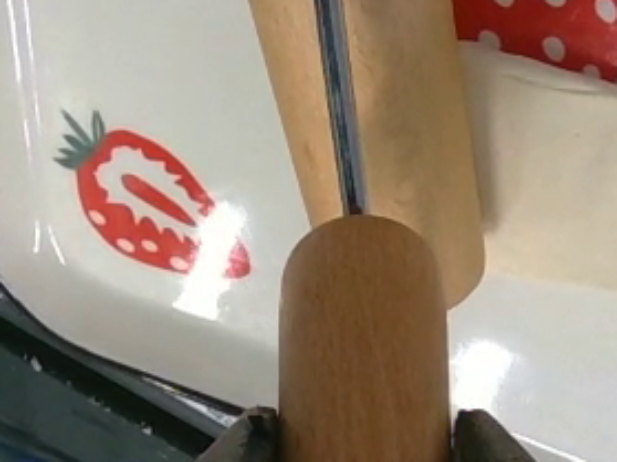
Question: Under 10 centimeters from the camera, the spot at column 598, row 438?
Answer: No.

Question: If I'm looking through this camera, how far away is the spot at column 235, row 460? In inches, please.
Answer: Approximately 4.6 inches.

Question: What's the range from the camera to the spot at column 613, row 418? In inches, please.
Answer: Approximately 10.3 inches.

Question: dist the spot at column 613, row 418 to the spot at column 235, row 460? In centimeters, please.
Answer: Approximately 17.5 centimeters.

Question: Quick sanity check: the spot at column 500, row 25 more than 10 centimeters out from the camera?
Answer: Yes.

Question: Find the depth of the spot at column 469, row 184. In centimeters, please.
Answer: Approximately 21.5 centimeters.

